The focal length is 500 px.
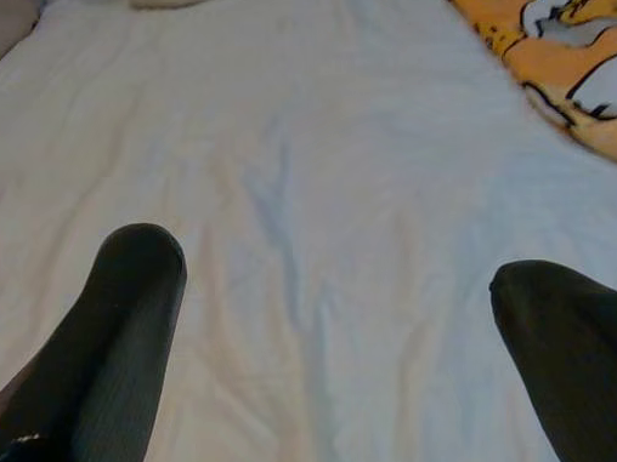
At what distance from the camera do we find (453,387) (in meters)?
0.272

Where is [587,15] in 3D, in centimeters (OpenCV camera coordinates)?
(32.2, -25.0, 57.8)

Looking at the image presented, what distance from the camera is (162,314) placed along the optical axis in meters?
0.087

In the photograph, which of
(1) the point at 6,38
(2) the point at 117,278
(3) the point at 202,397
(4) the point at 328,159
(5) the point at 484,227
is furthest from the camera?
(1) the point at 6,38

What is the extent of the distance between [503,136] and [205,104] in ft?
1.096

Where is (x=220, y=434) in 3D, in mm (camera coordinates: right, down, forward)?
(-49, 112, 268)

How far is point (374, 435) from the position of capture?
0.846 feet

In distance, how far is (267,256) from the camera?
1.215ft

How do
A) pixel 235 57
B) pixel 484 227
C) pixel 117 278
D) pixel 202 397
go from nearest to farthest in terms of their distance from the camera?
pixel 117 278 → pixel 202 397 → pixel 484 227 → pixel 235 57

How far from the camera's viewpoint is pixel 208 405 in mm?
282

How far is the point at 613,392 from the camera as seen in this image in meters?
0.068

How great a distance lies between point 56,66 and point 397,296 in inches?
28.22

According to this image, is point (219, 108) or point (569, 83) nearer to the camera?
point (569, 83)

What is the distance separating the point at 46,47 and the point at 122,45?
0.532ft

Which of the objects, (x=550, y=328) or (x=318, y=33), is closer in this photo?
(x=550, y=328)

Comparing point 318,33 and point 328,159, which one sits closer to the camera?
point 328,159

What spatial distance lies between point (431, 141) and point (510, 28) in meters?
0.250

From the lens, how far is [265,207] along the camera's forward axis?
1.367ft

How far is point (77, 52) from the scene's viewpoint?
2.655 ft

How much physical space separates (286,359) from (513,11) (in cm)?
56.1

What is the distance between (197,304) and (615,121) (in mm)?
368

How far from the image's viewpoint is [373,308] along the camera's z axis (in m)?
0.319

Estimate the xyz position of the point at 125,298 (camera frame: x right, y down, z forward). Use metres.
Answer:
(-0.028, 0.011, 0.075)
